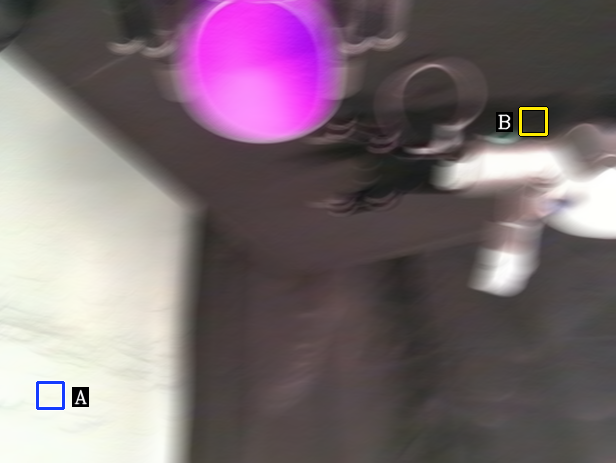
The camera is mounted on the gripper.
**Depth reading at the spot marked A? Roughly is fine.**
68 centimetres

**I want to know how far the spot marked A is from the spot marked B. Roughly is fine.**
81 centimetres

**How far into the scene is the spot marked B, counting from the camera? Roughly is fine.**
54 centimetres

